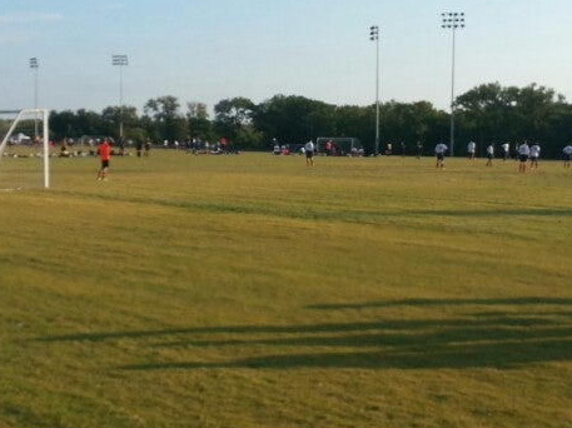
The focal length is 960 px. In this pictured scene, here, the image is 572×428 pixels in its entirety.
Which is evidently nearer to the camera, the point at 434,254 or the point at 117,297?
the point at 117,297

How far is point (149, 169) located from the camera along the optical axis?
51260mm

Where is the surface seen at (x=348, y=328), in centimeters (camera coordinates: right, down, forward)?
(65, 119, 1003)

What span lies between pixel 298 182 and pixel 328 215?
16.5m

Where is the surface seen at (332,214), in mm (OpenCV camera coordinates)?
(1116, 12, 23074)

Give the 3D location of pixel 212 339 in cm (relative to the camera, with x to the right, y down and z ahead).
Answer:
(-71, 122, 941)

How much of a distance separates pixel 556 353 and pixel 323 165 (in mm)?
52598

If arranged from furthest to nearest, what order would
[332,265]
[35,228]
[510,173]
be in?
1. [510,173]
2. [35,228]
3. [332,265]

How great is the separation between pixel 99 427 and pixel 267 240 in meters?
11.0

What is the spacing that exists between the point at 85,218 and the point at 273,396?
15.3m

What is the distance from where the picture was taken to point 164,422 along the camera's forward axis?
6766 millimetres

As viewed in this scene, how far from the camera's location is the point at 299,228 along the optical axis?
1988 centimetres

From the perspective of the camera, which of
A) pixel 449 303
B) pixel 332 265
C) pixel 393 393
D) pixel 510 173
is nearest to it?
pixel 393 393

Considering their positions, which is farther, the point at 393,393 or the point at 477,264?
the point at 477,264

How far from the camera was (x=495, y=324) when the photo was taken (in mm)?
10247

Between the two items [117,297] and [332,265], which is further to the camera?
[332,265]

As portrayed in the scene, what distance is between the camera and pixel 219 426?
6.68 m

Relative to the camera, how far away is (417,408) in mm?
7136

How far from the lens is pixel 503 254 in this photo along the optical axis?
15842 millimetres

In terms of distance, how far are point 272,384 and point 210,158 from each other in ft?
228

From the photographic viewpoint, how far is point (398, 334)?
31.9 ft

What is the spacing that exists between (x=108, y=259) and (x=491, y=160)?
52.5 meters

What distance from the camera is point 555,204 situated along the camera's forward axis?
1060 inches
